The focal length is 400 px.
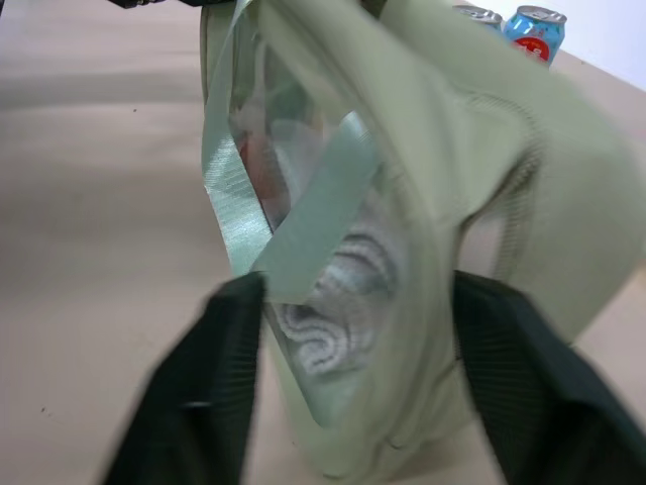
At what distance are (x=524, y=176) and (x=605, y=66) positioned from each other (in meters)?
0.643

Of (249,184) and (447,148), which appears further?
(249,184)

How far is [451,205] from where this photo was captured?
0.288 feet

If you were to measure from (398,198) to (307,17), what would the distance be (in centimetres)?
7.6

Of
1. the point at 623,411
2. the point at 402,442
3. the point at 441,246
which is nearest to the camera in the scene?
the point at 623,411

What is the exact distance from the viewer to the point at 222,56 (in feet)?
0.622

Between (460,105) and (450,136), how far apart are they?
0.015 m

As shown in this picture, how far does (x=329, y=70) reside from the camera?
12.3 cm

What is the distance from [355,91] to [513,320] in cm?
7.2

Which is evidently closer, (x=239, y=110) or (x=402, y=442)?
(x=402, y=442)

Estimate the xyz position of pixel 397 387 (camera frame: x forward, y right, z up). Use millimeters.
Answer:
(101, 20, -37)

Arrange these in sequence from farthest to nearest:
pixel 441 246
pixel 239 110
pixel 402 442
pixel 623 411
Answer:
pixel 239 110
pixel 402 442
pixel 441 246
pixel 623 411

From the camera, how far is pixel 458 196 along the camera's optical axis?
0.292 ft

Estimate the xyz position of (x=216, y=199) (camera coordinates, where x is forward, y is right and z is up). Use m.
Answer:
(0.207, -0.053, 0.022)

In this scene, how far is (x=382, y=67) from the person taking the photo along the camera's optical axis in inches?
4.28

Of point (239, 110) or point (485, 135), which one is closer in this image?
point (485, 135)

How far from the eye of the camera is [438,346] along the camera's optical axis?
0.092 m

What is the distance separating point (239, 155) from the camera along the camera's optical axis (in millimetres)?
205

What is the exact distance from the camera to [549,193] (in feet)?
0.307

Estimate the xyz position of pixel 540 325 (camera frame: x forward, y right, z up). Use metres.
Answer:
(0.070, 0.040, -0.015)

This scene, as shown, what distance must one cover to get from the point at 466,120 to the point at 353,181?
33mm

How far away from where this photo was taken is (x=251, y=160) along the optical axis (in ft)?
0.684

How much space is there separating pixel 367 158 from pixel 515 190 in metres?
0.036
